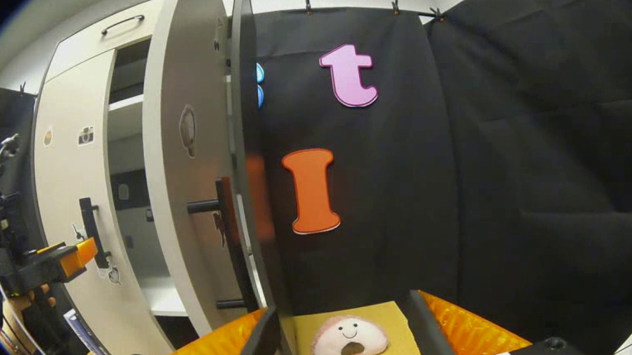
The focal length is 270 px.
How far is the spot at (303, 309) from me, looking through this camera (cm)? 98.1 centimeters, roughly.
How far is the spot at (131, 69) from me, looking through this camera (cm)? 47.7 centimeters, roughly.
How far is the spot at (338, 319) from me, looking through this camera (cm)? 67.3 centimeters, roughly.
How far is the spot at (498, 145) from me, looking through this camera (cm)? 78.1 centimeters, roughly.
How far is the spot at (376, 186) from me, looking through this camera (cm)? 98.1 centimeters, roughly.
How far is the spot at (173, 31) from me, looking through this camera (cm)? 16.0 centimeters, roughly.
